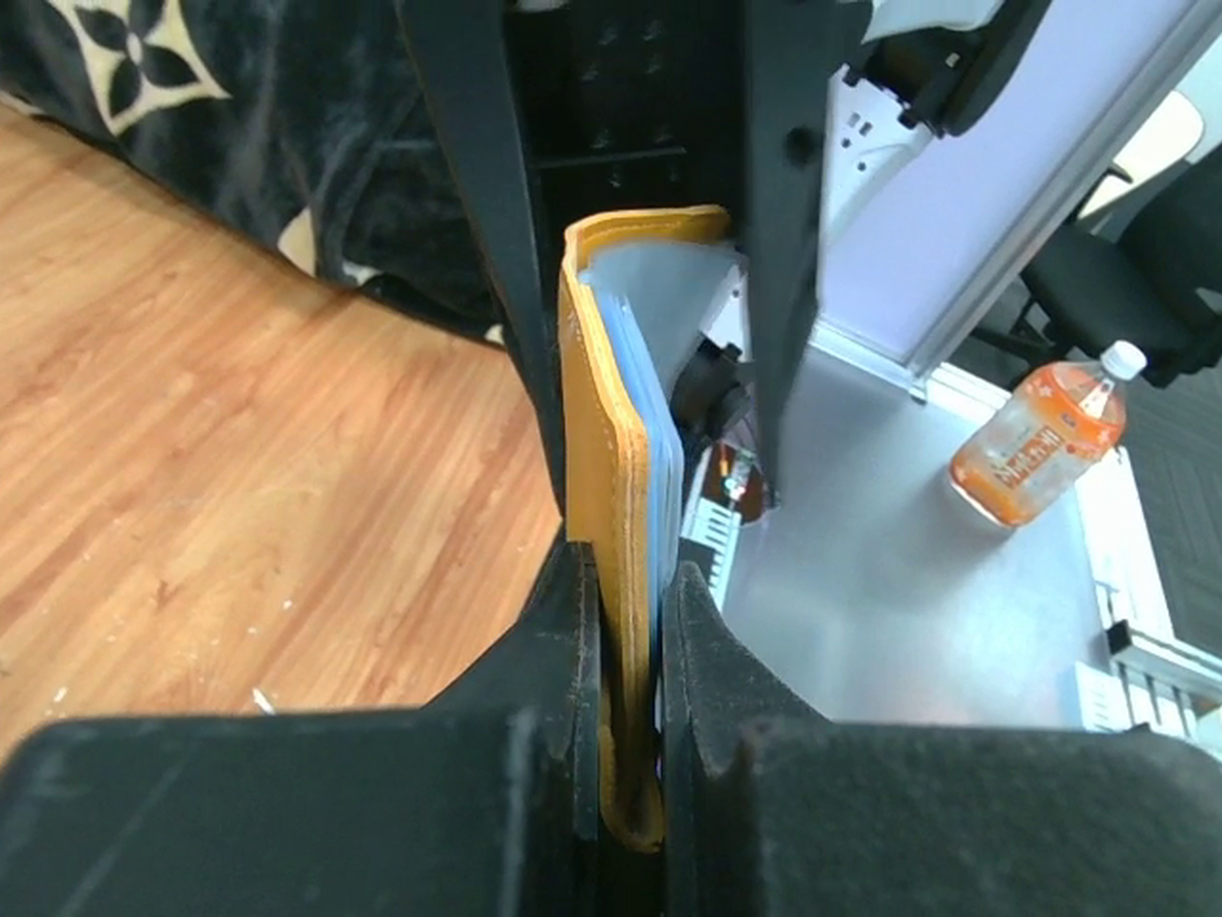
length of the orange bottle @ (1053, 430) (cm): 19.8
the orange bottle @ (1053, 430) span across (cm): 9.4
range to the orange bottle @ (1053, 430) (cm): 73.0
the leather @ (608, 444) depth (from camera) (cm): 11.3
